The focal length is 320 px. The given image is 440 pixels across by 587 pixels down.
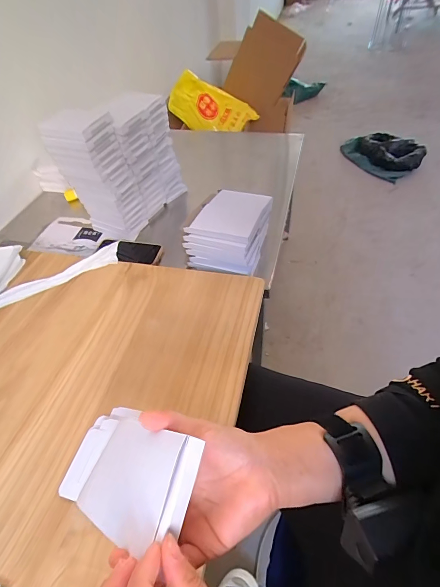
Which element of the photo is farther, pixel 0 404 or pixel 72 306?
pixel 72 306

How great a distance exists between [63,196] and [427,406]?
110.1cm

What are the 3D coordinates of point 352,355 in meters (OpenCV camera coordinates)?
(0.459, 0.213, 1.091)

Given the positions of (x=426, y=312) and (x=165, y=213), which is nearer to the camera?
(x=165, y=213)

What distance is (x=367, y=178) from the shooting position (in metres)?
1.820

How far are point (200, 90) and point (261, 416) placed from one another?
5.071 ft

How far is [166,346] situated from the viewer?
538 mm

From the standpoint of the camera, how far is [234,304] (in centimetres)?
58.0

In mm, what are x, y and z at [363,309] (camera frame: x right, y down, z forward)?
(560, 62, 1236)

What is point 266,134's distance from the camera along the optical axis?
1238 millimetres

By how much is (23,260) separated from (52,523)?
0.557 metres

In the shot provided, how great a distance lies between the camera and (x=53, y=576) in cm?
34.5

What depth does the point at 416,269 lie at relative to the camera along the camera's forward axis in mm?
1361

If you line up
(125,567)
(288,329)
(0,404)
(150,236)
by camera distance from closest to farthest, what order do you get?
(125,567) → (0,404) → (150,236) → (288,329)

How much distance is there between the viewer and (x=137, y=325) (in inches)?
22.61

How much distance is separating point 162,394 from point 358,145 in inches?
83.73

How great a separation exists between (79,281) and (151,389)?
31.5 centimetres

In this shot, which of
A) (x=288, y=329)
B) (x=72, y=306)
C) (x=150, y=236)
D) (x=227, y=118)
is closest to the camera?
(x=72, y=306)

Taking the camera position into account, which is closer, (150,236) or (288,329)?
(150,236)

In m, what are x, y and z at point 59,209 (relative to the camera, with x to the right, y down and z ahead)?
(-0.514, -0.267, 1.011)

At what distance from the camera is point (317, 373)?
3.429 feet

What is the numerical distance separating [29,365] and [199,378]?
29.5 centimetres

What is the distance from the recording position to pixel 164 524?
8.31 inches
